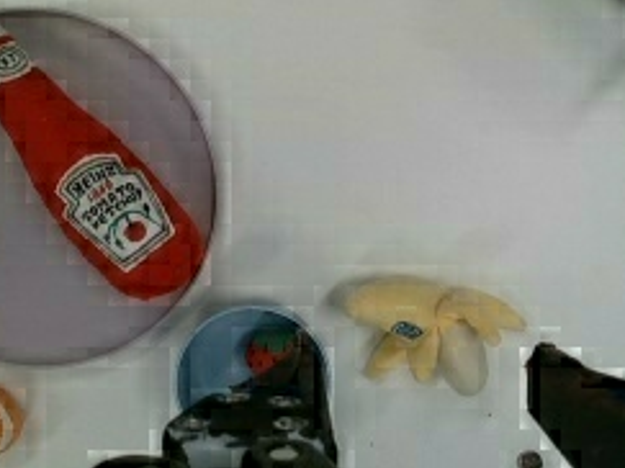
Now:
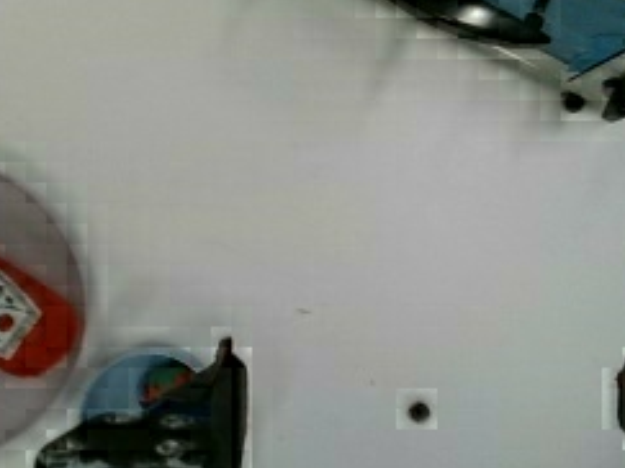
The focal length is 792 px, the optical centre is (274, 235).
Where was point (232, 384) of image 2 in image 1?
on the gripper
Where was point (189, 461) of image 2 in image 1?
on the gripper
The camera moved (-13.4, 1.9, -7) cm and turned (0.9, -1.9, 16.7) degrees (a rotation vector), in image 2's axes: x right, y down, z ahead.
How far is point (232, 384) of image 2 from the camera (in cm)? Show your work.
In image 1: it moves with the camera, so can't triangulate
Estimated depth ≈ 14.1 cm
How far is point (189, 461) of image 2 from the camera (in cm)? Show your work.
In image 1: it moves with the camera, so can't triangulate
Estimated depth ≈ 11.0 cm
